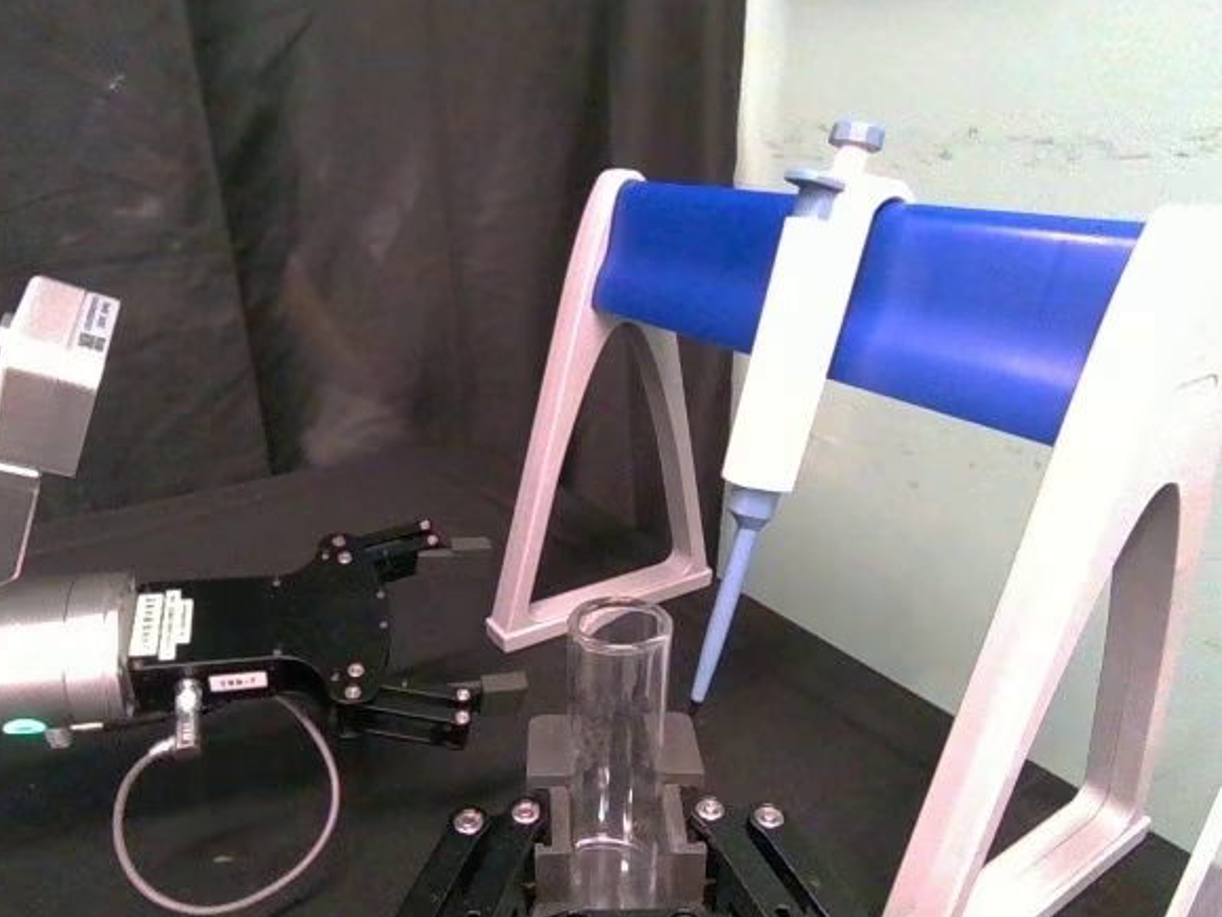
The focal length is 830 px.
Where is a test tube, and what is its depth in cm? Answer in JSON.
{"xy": [605, 795], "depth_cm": 14.3}
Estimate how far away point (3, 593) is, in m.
0.297
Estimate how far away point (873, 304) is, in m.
0.312
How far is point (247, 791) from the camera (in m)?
0.404
